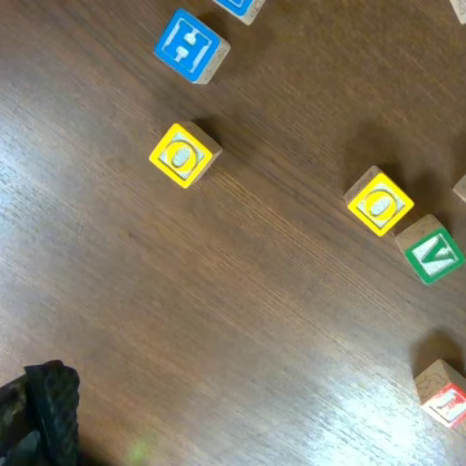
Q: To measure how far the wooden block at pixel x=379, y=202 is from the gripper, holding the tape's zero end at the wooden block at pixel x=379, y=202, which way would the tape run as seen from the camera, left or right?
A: Left
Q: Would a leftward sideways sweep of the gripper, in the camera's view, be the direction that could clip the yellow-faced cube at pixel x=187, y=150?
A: Yes
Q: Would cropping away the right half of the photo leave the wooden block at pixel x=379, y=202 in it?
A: No
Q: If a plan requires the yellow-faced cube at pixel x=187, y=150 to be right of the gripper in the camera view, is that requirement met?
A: No
